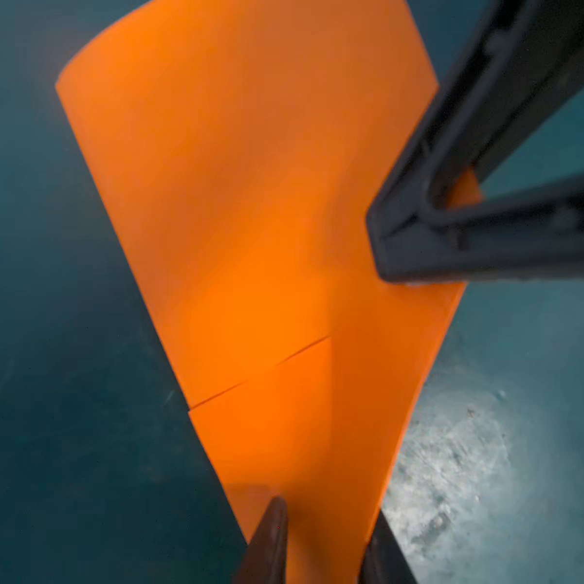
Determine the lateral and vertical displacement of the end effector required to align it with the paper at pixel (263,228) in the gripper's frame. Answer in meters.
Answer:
0.019 metres to the left, 0.061 metres up
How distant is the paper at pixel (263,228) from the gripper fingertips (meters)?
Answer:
0.083 metres
